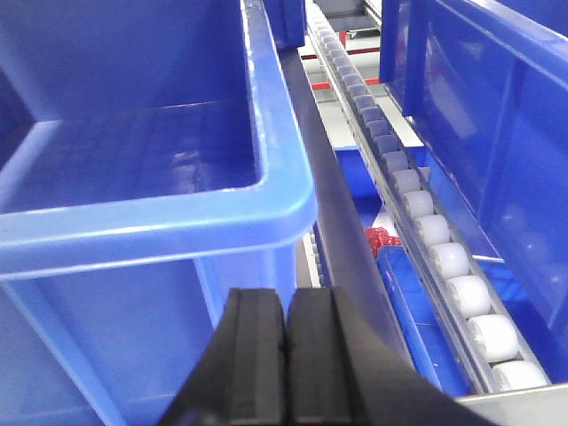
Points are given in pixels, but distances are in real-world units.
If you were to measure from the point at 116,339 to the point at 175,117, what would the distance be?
39.9 centimetres

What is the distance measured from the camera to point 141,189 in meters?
0.434

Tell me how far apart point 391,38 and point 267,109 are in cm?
44.8

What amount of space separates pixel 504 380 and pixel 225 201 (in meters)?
0.259

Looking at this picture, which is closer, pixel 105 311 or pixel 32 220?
pixel 32 220

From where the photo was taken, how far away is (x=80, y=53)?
520mm

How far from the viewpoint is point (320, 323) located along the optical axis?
3.93 inches

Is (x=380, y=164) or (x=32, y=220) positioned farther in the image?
(x=380, y=164)

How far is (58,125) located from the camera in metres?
0.567

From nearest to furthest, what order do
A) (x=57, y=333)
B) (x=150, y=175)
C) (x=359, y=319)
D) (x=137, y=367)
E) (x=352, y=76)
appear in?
(x=359, y=319) < (x=57, y=333) < (x=137, y=367) < (x=150, y=175) < (x=352, y=76)

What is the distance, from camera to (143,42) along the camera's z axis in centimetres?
51.9

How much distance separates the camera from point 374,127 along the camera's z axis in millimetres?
581

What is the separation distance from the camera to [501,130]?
12.26 inches

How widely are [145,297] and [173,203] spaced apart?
0.167ft

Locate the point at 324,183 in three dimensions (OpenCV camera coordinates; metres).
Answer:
(0.039, -0.015, 0.421)

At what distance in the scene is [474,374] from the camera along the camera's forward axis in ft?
1.020

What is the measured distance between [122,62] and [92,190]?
18.0cm

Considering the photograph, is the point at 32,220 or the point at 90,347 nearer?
the point at 32,220

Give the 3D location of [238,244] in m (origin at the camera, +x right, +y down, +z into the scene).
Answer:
(-0.014, 0.015, 0.140)

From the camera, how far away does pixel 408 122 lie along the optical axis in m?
0.508

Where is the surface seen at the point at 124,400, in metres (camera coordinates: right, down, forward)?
(-0.081, 0.103, 0.226)

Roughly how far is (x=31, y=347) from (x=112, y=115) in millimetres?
441

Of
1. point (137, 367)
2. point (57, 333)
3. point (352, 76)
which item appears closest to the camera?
point (57, 333)
